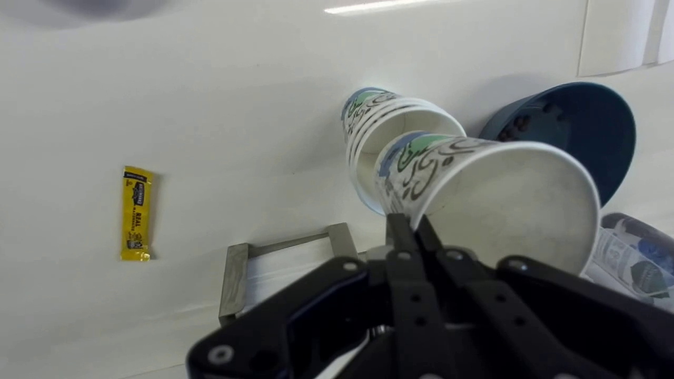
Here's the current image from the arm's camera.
Query: I'd like to know the width of the yellow packet.
Result: roughly 2.6 centimeters
Query: If I'm looking through this camera, how far away is the blue bowl?
Result: roughly 41.8 centimeters
Query: which is nearer, the yellow packet or the cup at (382, 113)
Result: the cup
